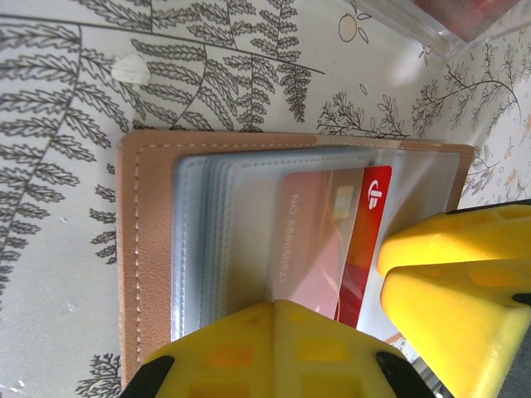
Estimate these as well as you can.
To get the red credit card near (377, 177) over to the tan card holder near (148, 153), would it have to go right or left in the image?
a: left b: right
Answer: a
Which way across the photo must the red credit card near (377, 177) be dragged so that it reaches the wallet near (167, 169)? Select right or left.
a: right b: left
Answer: b
The wallet near (167, 169) stays put; to reach it, must the red credit card near (377, 177) move farther from the camera or closer to it?
a: closer b: farther
Answer: a
Should the gripper move down or up in the image if it needs to back off from the wallet near (167, 169)?
a: up b: down
Answer: b
Taking the red credit card near (377, 177) as the reference, is the tan card holder near (148, 153) farther or closer from the camera's point of view?
a: farther b: closer
Answer: b
